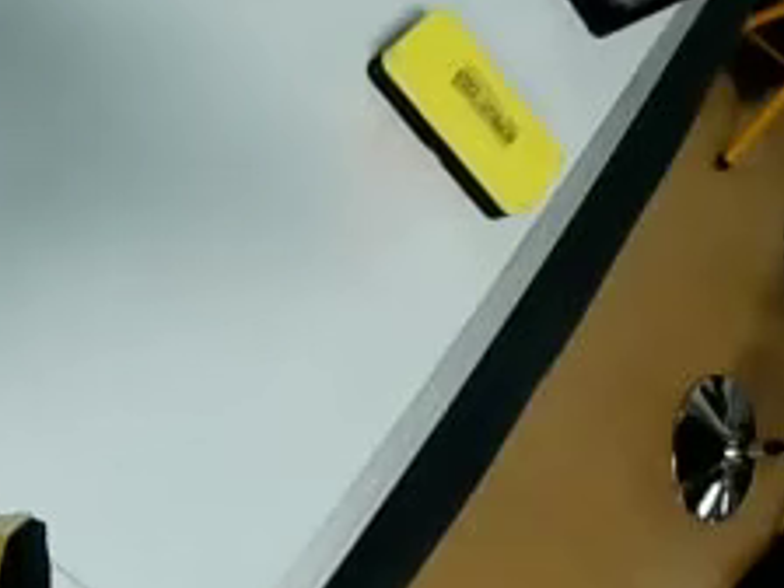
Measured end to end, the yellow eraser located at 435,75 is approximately 11 cm.
